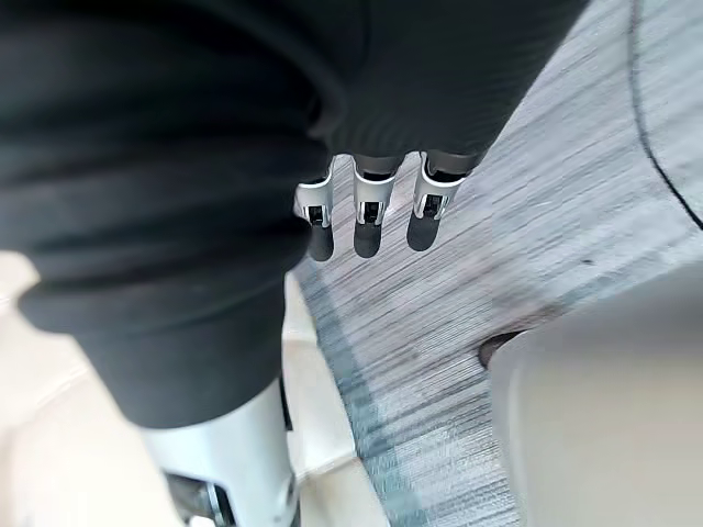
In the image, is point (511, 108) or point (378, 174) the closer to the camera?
point (511, 108)

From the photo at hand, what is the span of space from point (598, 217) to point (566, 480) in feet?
1.539

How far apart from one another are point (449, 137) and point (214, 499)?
102 millimetres

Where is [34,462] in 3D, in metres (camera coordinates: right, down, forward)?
(-0.353, 0.213, 0.372)

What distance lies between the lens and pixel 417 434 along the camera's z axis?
564 millimetres

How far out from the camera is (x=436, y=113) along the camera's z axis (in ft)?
0.253

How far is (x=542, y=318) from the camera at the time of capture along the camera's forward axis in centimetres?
50.9

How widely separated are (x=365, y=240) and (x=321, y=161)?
0.363 ft

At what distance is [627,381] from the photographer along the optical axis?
0.346 feet

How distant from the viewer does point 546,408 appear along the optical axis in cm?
12.7

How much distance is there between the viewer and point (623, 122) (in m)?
0.495

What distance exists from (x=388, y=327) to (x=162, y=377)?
0.572m

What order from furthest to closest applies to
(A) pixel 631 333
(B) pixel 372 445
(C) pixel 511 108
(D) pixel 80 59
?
1. (B) pixel 372 445
2. (A) pixel 631 333
3. (C) pixel 511 108
4. (D) pixel 80 59

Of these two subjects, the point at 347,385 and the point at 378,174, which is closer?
the point at 378,174

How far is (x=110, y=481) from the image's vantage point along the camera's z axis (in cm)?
31.7

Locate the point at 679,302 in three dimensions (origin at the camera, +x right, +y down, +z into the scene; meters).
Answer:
(0.110, 0.008, 0.107)

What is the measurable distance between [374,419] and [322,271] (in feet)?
0.989

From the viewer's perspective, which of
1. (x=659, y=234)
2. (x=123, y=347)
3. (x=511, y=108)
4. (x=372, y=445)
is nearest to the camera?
(x=123, y=347)

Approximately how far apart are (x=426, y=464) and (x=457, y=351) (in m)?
0.195

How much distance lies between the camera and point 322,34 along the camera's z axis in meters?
0.049

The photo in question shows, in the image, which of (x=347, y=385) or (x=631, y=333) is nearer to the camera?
(x=631, y=333)

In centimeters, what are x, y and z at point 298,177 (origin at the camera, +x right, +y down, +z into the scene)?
(-0.8, -1.8, 6.1)

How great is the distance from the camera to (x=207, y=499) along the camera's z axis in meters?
0.068
